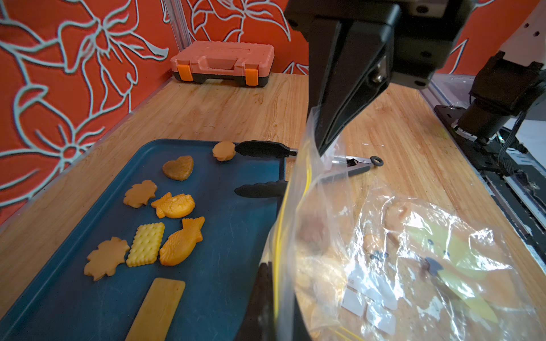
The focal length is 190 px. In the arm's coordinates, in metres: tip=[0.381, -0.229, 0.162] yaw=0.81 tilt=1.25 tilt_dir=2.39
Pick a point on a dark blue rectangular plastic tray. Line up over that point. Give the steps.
Dark blue rectangular plastic tray: at (67, 307)
Where the gripper would land: (276, 272)
Error right in the image ≈ -0.224 m
Error up in the image ≈ 0.010 m, after correcting for the viewing angle (in raw pixels, the point is below the landing spot)
Image right, in the arm's axes = (cos(yaw), sin(yaw)) = (cos(0.81), sin(0.81)) = (0.689, 0.724)
Image up, in the arm's axes = (-sin(yaw), cos(yaw)) = (-0.724, 0.689)
Move = error right × image right + error up × image up = -0.224 × (0.689, 0.724) + 0.010 × (-0.724, 0.689) = (-0.162, -0.155) m
New position = tip + move = (0.381, -0.229) + (-0.162, -0.155) = (0.219, -0.384) m
Distance to move = √((-0.162)² + (-0.155)²) = 0.224 m
Already lined up (within 0.02 m)? 0.224 ≥ 0.02, so no
